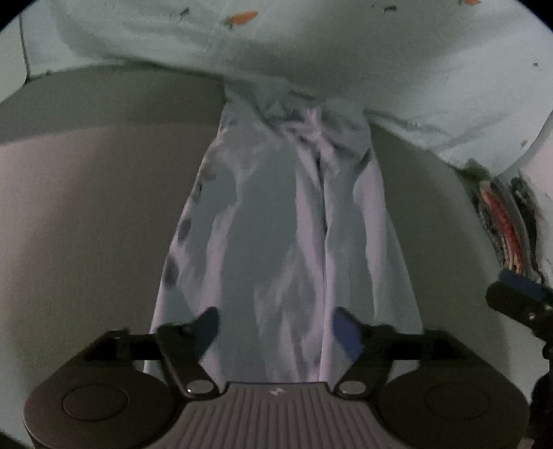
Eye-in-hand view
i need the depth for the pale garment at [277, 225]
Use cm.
~25.2 cm
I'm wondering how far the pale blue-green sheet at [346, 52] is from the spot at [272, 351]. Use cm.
~53.6 cm
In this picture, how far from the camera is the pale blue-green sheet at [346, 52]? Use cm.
~40.2 cm
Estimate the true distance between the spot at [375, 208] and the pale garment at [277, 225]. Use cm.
~12.5 cm
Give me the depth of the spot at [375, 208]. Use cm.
~28.9 cm
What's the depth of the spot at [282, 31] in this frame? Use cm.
~37.9 cm
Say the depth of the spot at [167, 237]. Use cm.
~23.2 cm
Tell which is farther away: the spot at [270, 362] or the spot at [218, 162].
The spot at [218, 162]
